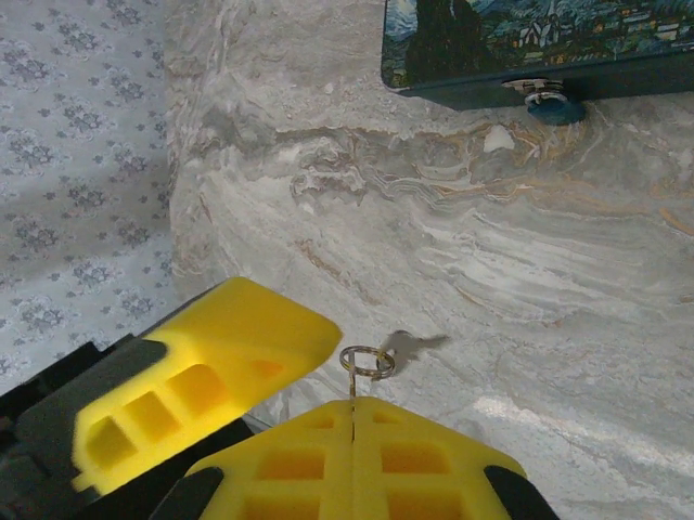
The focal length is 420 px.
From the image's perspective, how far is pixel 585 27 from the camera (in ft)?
0.594

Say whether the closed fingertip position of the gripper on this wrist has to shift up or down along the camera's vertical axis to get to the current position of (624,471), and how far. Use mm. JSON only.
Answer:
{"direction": "down", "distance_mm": 90}

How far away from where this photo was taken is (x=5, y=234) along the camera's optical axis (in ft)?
1.853

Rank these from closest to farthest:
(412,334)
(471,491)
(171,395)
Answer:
(471,491) → (171,395) → (412,334)

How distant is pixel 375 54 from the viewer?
13.97 inches

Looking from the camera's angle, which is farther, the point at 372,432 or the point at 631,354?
the point at 631,354

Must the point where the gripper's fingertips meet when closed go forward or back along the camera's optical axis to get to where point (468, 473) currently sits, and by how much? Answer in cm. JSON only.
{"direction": "back", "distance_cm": 3.2}

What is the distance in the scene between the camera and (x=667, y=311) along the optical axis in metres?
0.228

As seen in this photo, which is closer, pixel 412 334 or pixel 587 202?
pixel 587 202

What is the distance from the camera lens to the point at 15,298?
1.886ft

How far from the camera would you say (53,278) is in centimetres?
60.5

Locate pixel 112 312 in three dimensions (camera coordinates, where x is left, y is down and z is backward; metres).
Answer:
(0.373, 0.082, -0.663)

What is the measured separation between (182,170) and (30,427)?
0.571 metres

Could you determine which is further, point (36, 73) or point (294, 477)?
point (36, 73)

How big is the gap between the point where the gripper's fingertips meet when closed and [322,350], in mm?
17

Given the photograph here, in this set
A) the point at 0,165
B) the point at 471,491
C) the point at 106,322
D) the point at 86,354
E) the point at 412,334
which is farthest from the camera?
the point at 106,322

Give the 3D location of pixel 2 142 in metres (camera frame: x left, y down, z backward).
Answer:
(0.461, -0.157, -0.558)

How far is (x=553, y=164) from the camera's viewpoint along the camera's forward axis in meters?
0.263

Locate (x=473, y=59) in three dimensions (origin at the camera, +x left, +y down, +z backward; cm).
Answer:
(-6.4, -10.4, -21.7)

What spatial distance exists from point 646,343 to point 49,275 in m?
0.701

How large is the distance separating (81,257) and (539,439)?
645 mm

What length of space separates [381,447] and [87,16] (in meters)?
0.784

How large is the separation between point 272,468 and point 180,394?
0.032 meters

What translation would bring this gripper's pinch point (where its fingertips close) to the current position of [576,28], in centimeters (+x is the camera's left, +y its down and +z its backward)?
(-9.9, -13.7, -9.0)

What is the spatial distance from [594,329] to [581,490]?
104 millimetres

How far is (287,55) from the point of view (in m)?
0.433

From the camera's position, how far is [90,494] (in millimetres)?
94
